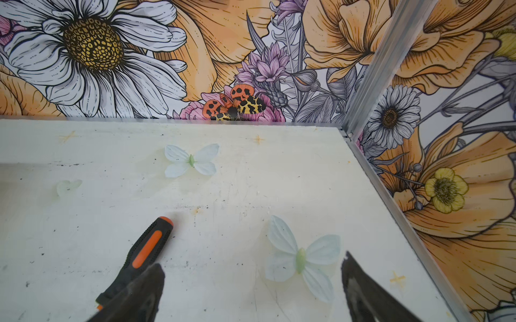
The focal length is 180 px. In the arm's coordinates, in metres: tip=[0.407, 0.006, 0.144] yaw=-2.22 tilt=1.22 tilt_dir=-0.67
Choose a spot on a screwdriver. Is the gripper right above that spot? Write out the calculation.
Screwdriver: pixel (146, 249)
Going straight down, the gripper lands at: (243, 313)
Error right in the image ≈ -0.112 m
Error up in the image ≈ 0.050 m
Image right, in the arm's axes = (cos(yaw), sin(yaw)) = (cos(-2.22), sin(-2.22)) = (-0.605, -0.797)
Image up, in the arm's axes = (-sin(yaw), cos(yaw)) = (0.797, -0.605)
Move = error right × image right + error up × image up = -0.112 × (-0.605, -0.797) + 0.050 × (0.797, -0.605) = (0.108, 0.059) m
Goal = tip + move = (0.407, 0.006) + (0.108, 0.059) = (0.515, 0.065) m
Length of the move = √(0.108² + 0.059²) = 0.123 m
Lined up (within 0.02 m)? 0.123 ≥ 0.02, so no
